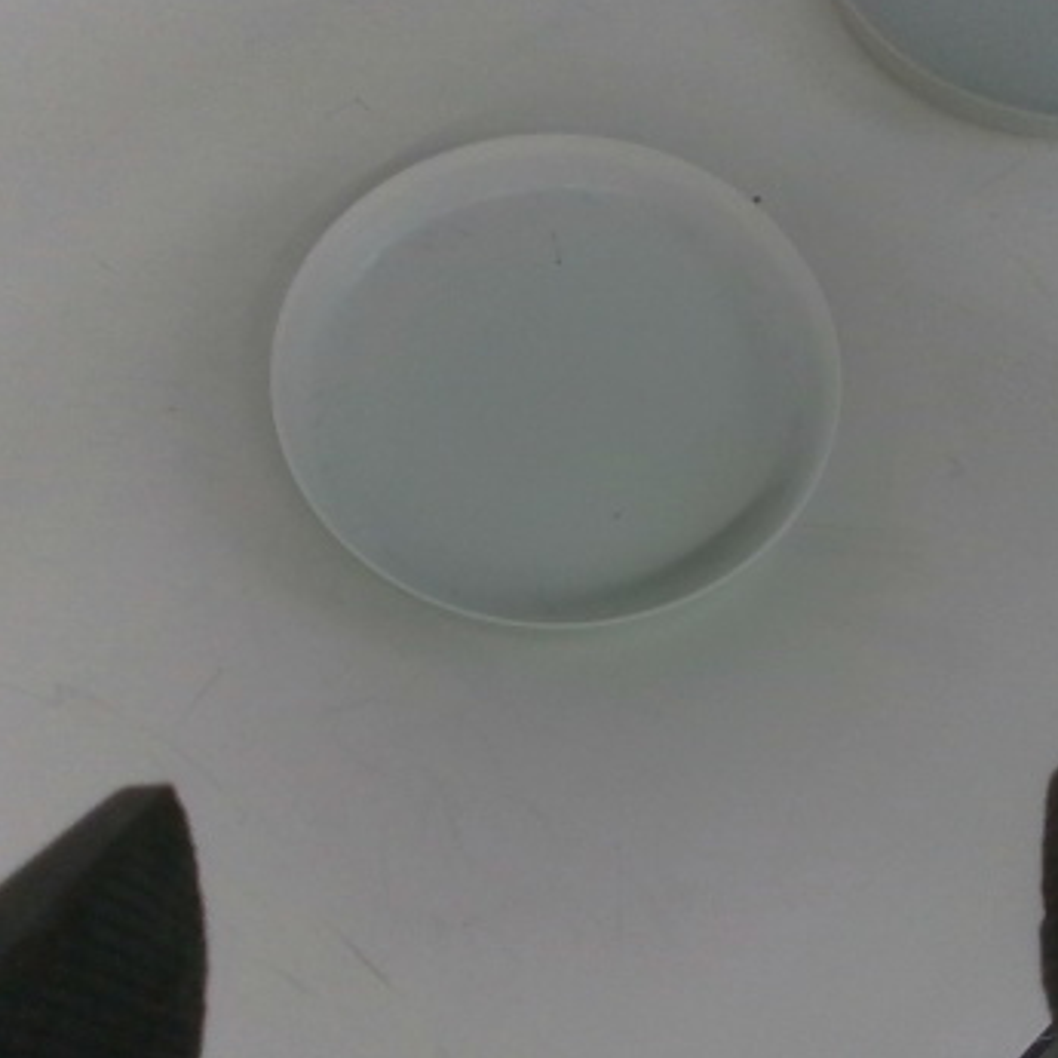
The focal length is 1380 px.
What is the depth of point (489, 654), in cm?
43.2
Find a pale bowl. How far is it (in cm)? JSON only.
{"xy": [556, 375], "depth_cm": 47.3}
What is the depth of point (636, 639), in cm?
43.7
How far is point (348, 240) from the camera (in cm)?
48.3
